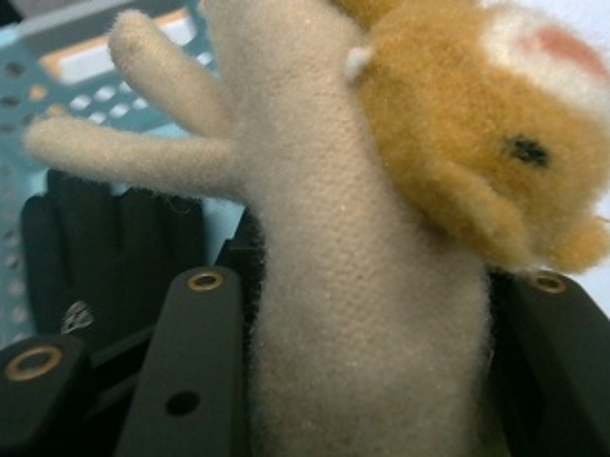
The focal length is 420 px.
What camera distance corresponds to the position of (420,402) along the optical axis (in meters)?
0.067

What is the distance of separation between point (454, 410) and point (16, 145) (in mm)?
287

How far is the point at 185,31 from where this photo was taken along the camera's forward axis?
236 millimetres

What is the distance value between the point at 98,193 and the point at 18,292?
2.67 inches

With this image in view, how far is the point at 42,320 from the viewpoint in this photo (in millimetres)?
207

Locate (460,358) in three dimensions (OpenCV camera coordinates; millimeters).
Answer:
(27, 22, 69)

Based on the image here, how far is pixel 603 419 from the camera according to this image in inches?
1.84

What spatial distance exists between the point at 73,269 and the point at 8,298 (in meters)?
0.043

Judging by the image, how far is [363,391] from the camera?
0.065 metres

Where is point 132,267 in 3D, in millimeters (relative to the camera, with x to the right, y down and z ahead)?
(-85, 19, 209)

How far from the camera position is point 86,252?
214mm

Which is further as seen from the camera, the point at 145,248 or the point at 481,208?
the point at 145,248

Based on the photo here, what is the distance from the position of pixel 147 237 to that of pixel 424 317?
17.8 cm

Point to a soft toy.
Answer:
(370, 237)

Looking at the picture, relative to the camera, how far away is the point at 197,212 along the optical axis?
0.224 m

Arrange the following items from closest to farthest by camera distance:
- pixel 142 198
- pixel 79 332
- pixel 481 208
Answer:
pixel 481 208 → pixel 79 332 → pixel 142 198

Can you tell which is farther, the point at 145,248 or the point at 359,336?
the point at 145,248

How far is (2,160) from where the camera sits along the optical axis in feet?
0.845
